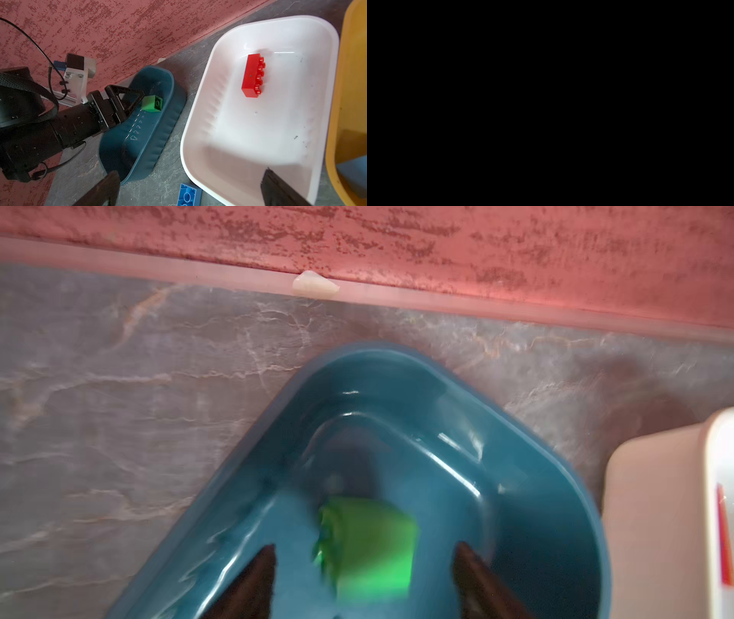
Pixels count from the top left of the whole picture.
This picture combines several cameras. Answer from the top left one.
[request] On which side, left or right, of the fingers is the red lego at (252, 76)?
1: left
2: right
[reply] 2: right
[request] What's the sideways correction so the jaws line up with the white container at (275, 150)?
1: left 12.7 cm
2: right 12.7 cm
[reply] 2: right 12.7 cm
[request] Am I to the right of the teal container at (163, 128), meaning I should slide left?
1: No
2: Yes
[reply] 2: Yes
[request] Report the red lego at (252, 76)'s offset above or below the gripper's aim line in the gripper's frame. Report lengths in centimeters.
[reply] up 0.8 cm
